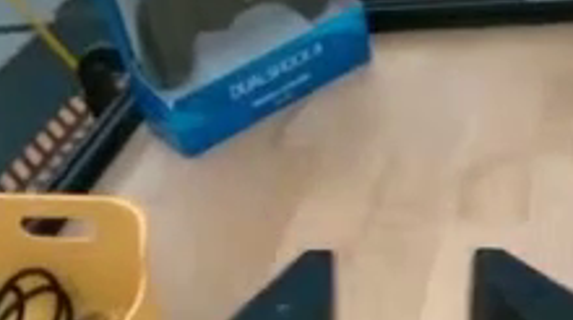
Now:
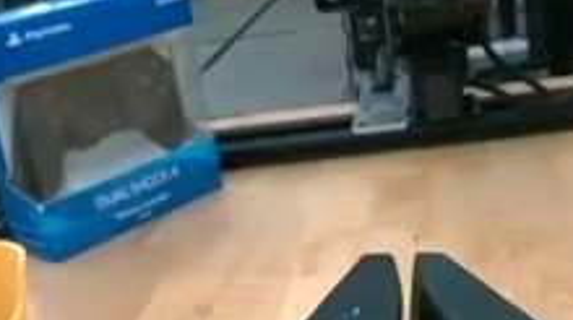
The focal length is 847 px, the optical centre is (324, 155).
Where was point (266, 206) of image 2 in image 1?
[419, 100]
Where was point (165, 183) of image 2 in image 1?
[306, 63]
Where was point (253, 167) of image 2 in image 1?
[406, 33]
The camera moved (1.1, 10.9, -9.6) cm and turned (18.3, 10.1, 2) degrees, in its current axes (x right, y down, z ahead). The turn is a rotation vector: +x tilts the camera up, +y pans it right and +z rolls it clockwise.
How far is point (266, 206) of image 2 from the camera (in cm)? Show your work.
In image 1: (419, 100)
Lens distortion: small
Without the rotation = (419, 100) rotated by (-18.3, -10.1, -2) degrees = (271, 375)
Parallax in y = 375 - 206 = 169 px
Pixels from centre = 375 - 155 = 220 px
Depth = (focal length × move down - pixels from centre × move ahead) / parallax = (847 × 10.9 - 220 × (-9.6)) / 169 = (9232.3 - (-2112)) / 169 = 11344.3 / 169 = 67.1 cm
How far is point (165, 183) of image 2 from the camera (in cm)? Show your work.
In image 1: (306, 63)
Lens distortion: small
Without the rotation = (306, 63) rotated by (-18.3, -10.1, -2) degrees = (153, 342)
Parallax in y = 342 - 183 = 159 px
Pixels from centre = 342 - 155 = 187 px
Depth = (focal length × move down - pixels from centre × move ahead) / parallax = (847 × 10.9 - 187 × (-9.6)) / 159 = (9232.3 - (-1795.2)) / 159 = 11027.5 / 159 = 69.4 cm
